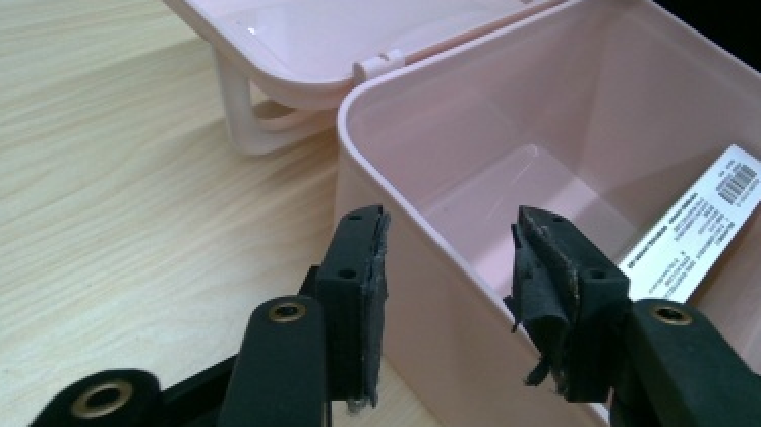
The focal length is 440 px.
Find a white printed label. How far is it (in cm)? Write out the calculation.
Position in the image: (666, 265)
Edges: (670, 210), (723, 250)
Size in pixels = √((723 - 670)² + (250 - 210)²) = 66 px
Actual size ≈ 2.9 cm
Distance = focal length × actual size / size in pixels = 440 × 2.9 / 66 = 19.3 cm
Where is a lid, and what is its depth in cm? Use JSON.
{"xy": [300, 29], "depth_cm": 22.6}
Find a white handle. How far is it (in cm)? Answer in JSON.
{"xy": [259, 135], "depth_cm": 25.9}
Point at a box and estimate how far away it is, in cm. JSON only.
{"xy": [560, 104], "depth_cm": 31.0}
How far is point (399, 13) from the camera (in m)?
0.25
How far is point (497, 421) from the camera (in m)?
0.17
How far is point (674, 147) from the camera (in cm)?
27.5
